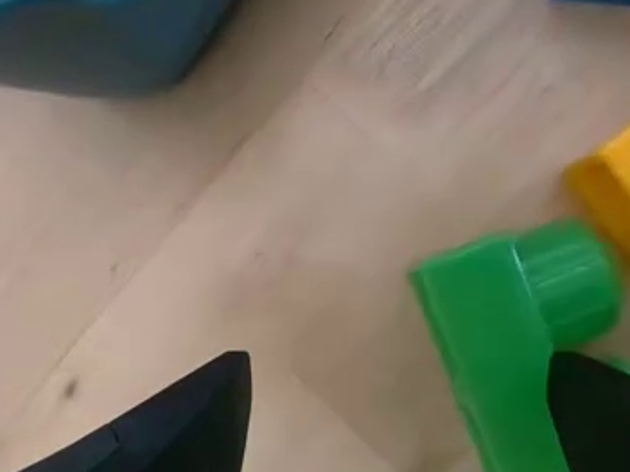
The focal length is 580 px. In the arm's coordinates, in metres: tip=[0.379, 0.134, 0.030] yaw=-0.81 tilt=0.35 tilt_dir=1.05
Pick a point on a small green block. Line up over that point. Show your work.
Small green block: pixel (508, 343)
Where the gripper would land: (398, 359)
Error right in the picture ≈ 0.021 m
Error up in the picture ≈ 0.008 m
Picture right, in the arm's axes = (cos(yaw), sin(yaw)) = (cos(-0.81), sin(-0.81)) = (0.689, -0.724)
Picture up, in the arm's axes = (-sin(yaw), cos(yaw)) = (0.724, 0.689)
Move = error right · picture right + error up · picture up = 0.021 · (0.689, -0.724) + 0.008 · (0.724, 0.689) = (0.020, -0.010) m
Target = tip + move = (0.379, 0.134) + (0.020, -0.010) = (0.399, 0.124) m
Length of the move = √(0.020² + (-0.010)²) = 0.022 m
Lined up already (within 0.02 m)? 0.022 ≥ 0.02, so no
